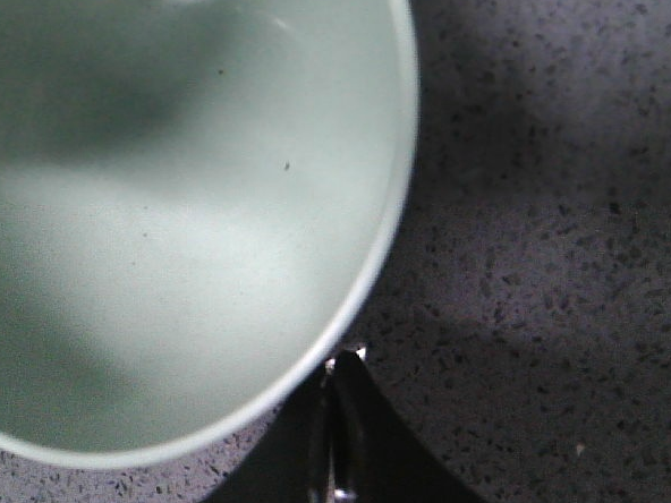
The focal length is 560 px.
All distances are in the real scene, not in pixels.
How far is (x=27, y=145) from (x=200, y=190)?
4.8 centimetres

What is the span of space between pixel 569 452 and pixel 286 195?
0.10 metres

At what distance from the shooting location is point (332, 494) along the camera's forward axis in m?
0.10

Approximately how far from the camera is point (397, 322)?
0.488ft

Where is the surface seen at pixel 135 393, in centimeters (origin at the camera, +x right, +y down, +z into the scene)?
(-4.5, 3.2, 12.6)

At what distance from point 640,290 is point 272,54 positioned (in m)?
0.11

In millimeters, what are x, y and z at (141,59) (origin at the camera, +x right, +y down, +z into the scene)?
(-56, -56, 162)

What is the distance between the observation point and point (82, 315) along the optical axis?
146mm

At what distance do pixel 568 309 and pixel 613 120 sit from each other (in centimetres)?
4.7

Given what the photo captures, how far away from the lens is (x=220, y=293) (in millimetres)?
152

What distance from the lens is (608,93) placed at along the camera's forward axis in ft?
0.45

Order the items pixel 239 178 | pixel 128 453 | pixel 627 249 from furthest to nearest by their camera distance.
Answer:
pixel 239 178, pixel 627 249, pixel 128 453

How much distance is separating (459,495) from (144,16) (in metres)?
0.15

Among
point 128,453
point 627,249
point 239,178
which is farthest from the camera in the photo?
point 239,178

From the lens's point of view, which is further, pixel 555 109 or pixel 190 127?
pixel 190 127

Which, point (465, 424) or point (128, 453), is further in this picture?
point (465, 424)

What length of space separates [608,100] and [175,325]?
12.3 cm

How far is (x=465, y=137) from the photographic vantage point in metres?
0.15

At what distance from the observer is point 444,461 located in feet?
0.47

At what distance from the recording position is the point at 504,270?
0.14 meters

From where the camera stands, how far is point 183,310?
0.15m

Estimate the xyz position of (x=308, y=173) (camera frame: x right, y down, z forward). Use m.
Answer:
(-0.007, -0.021, 0.152)
